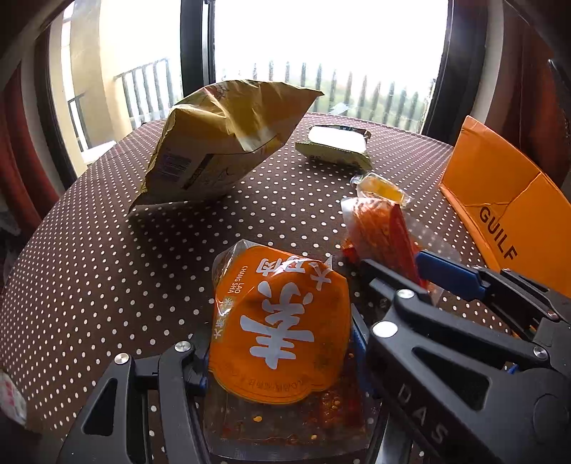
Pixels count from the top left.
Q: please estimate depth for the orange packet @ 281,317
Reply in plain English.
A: About 0.075 m from the camera.
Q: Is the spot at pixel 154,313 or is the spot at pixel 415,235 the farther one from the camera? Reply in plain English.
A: Looks like the spot at pixel 415,235.
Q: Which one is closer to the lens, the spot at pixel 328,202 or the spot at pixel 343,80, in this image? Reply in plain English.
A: The spot at pixel 328,202 is the nearer one.
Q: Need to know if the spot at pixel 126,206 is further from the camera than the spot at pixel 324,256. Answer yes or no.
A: Yes
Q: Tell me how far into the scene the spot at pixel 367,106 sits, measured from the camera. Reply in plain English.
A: About 1.492 m from the camera.
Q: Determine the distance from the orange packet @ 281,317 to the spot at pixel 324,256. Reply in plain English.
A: It's about 0.068 m.
